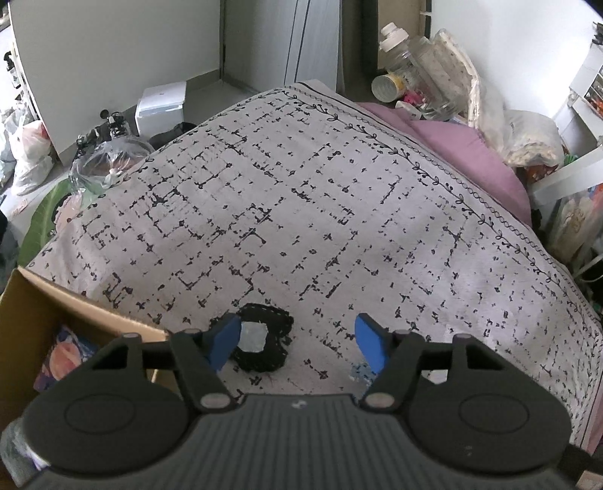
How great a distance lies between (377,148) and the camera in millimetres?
339

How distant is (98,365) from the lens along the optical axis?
0.066 m

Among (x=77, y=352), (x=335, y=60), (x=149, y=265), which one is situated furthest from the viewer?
(x=335, y=60)

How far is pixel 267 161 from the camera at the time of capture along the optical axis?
1.024 feet

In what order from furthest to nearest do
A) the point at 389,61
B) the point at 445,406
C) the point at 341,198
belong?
the point at 389,61
the point at 341,198
the point at 445,406

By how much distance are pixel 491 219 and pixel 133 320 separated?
407 mm

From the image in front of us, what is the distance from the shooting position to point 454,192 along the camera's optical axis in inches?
12.73

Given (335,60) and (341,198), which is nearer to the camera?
(341,198)

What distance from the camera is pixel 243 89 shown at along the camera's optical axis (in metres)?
1.193

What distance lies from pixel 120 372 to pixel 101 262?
8.81 inches

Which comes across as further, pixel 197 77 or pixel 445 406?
pixel 197 77

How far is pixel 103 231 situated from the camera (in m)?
0.244

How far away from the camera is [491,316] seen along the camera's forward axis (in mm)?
248

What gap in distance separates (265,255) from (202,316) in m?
0.080

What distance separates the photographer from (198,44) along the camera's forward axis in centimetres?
99.5

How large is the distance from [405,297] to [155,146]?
0.971 m

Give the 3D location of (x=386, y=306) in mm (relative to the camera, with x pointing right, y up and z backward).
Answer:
(81, -50, -246)

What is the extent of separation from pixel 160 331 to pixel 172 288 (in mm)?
112

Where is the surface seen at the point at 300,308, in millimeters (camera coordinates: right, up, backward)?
(2, -50, -242)

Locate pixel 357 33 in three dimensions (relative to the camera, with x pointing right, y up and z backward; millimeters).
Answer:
(113, 411, -402)

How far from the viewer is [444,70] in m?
0.415

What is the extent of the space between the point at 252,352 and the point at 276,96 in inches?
14.34
